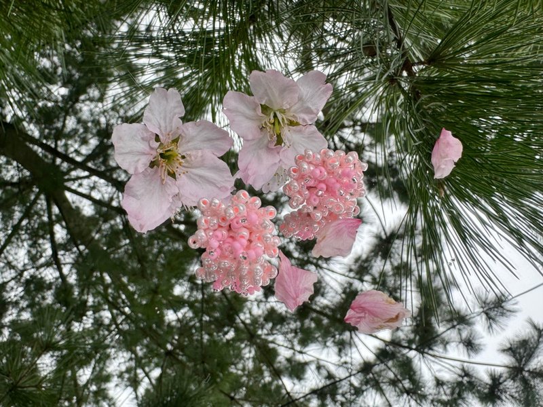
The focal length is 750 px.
Q: Looking at this photo, what's the depth of the yellow flower center at (169, 160)?
A: 20.2 centimeters
Q: Where along the depth axis is the fallen petal at (375, 312), counting from the camera?
A: 22.3 centimeters
Q: Would you say the pink and white petal at (148, 199) sits under 50 centimeters away from the camera? Answer yes or no.
A: Yes
Q: Distance of the pale pink blossom at (169, 161) from the lens?
A: 20.2 centimeters
Q: Out of the spot at pixel (461, 38) and the spot at pixel (331, 163), which is closer in?
A: The spot at pixel (331, 163)
Q: How far away does the spot at pixel (307, 86) sit from the point where this was shot?
A: 20.6 centimeters
Q: distance from the spot at pixel (170, 178) to the pale pink blossom at (169, 161)?
A: 0.5 centimeters
Q: How far away does the spot at pixel (170, 178) sit from the point where this was shot?
A: 20.2 centimeters
